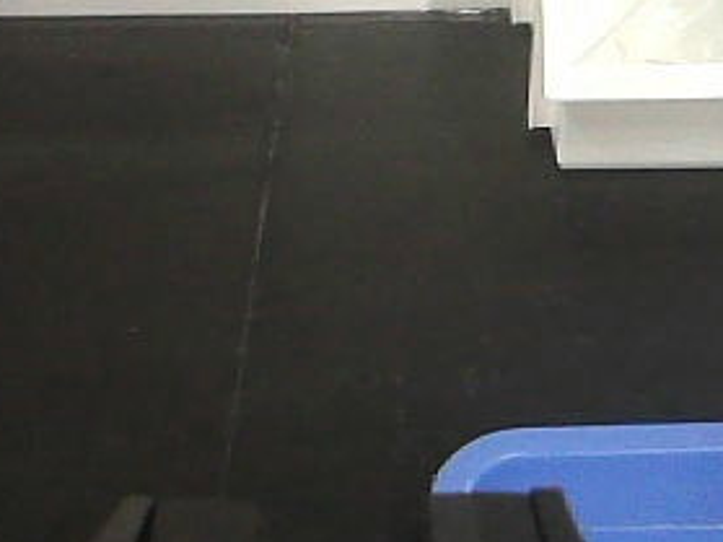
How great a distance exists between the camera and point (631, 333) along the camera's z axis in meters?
0.551

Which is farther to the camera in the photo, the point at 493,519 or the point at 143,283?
the point at 143,283

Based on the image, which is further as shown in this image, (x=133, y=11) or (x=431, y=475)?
(x=133, y=11)

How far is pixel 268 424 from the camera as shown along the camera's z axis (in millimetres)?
510

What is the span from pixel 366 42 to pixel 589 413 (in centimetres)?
35.2

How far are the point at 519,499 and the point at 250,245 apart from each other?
19.96 inches

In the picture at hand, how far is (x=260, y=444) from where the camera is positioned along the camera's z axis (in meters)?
0.500

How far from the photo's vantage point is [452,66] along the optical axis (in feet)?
2.495

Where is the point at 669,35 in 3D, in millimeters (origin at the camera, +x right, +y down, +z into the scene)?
(185, -142, 768)

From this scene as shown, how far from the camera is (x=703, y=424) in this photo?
0.459m

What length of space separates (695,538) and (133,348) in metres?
0.244

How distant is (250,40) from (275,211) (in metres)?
0.198

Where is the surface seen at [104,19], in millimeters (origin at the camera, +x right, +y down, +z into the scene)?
(-165, -162, 822)

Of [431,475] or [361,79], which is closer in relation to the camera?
[431,475]

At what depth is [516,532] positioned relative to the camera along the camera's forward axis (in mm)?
106

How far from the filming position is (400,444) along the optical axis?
0.499 metres

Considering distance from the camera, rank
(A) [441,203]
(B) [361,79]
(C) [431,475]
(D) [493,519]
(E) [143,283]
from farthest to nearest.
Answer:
(B) [361,79], (A) [441,203], (E) [143,283], (C) [431,475], (D) [493,519]

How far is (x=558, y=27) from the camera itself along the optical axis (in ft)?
2.026

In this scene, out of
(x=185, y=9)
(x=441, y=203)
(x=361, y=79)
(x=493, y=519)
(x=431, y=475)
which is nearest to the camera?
(x=493, y=519)

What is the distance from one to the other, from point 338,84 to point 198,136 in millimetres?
95

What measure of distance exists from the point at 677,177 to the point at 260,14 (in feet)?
1.011

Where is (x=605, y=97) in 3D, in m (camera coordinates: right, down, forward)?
(0.117, -0.084, 0.617)

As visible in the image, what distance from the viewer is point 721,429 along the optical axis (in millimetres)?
457
